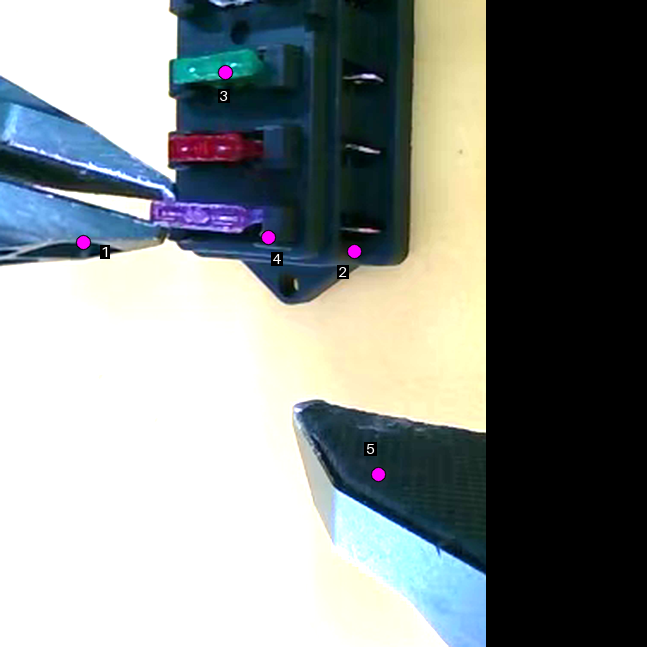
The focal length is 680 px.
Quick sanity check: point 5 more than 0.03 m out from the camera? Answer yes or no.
Yes.
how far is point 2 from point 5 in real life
0.07 m.
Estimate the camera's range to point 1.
0.12 m.
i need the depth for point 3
0.13 m.
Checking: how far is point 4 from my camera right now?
0.12 m.
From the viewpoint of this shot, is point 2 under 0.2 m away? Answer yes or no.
Yes.
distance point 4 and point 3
0.03 m.
